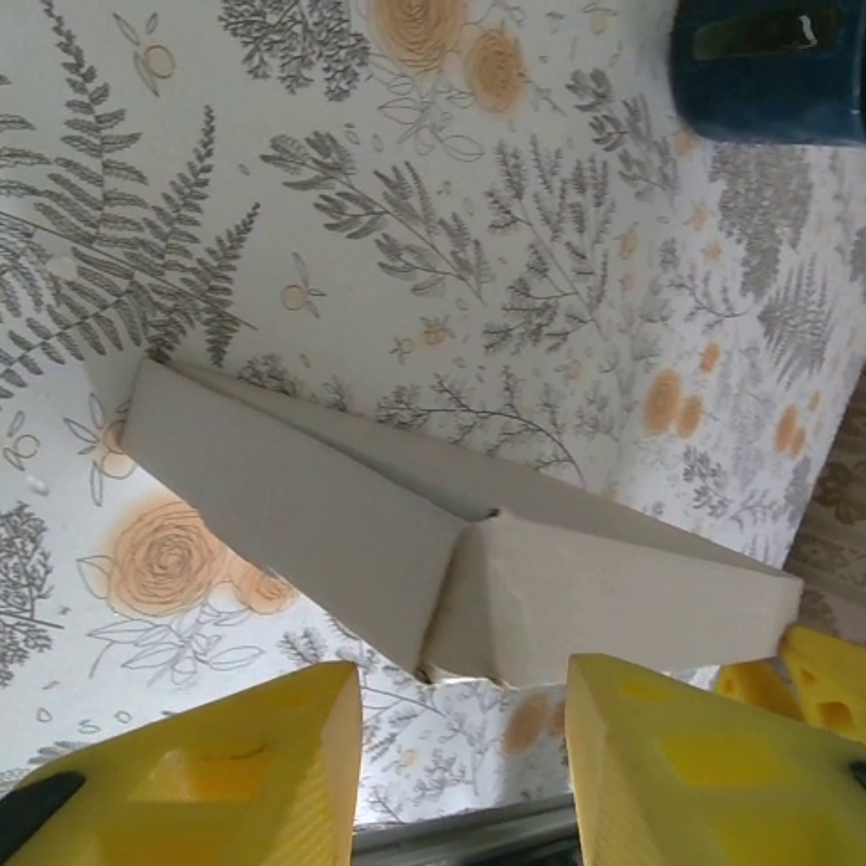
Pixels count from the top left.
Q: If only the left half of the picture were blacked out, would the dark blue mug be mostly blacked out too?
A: no
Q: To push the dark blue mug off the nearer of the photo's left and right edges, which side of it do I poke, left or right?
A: left
